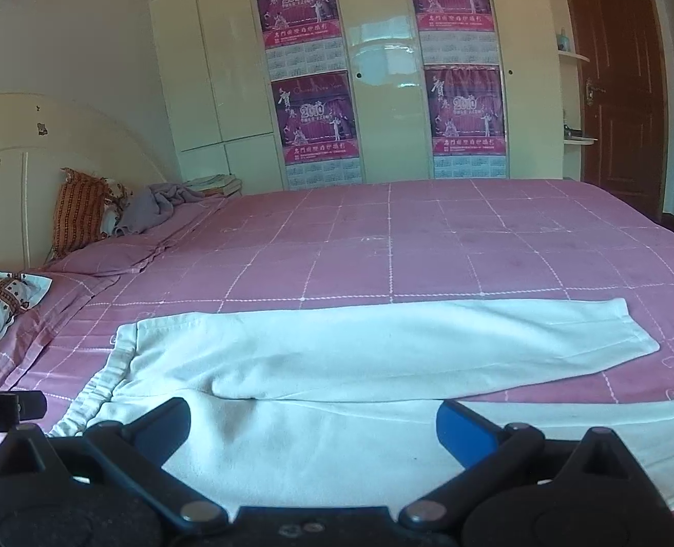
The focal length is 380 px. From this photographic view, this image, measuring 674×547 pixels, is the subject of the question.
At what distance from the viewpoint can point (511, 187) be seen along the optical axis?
121.4 cm

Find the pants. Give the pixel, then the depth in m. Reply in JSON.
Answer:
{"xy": [376, 359], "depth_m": 0.491}

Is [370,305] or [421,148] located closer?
[370,305]

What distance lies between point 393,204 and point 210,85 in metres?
1.31

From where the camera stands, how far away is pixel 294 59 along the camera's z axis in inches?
66.85

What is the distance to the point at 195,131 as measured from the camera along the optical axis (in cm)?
190.3

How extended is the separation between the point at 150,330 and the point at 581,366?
0.66 m

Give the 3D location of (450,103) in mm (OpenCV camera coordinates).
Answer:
(562, -851, 1719)

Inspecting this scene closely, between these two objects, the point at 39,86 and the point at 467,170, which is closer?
the point at 39,86

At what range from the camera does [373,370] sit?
471 millimetres

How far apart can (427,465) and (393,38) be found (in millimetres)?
1858

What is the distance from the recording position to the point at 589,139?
6.100 feet

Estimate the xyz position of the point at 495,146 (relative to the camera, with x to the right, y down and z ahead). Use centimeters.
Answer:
(80.9, -66.4, 178.1)

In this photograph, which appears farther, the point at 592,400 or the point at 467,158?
the point at 467,158

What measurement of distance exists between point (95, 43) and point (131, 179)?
68.6 cm

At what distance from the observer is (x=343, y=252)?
2.661ft

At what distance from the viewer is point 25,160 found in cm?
91.2

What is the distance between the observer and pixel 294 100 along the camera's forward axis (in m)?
1.80
